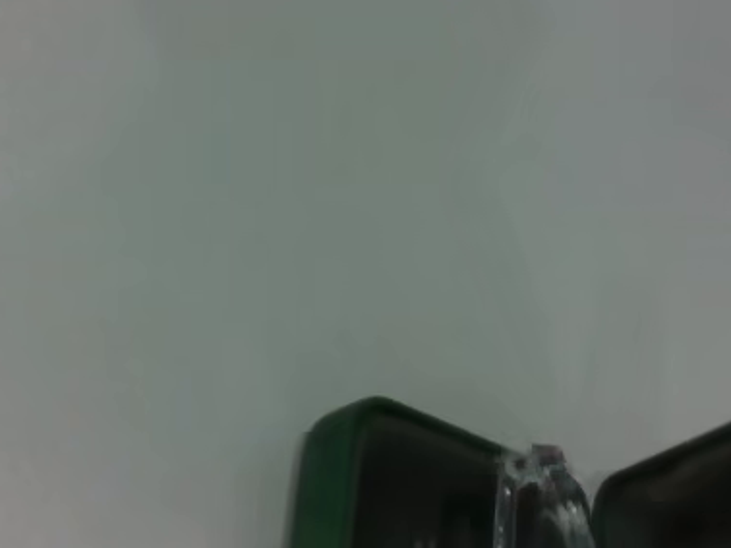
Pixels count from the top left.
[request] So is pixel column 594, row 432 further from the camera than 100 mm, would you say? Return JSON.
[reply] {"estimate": true}
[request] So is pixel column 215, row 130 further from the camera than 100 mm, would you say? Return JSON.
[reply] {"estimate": true}
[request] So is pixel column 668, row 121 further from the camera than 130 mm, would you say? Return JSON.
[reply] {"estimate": true}
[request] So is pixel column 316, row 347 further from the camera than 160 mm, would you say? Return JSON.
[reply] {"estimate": true}
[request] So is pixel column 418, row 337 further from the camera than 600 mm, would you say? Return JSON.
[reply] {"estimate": false}
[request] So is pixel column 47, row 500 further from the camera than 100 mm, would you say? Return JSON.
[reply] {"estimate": true}
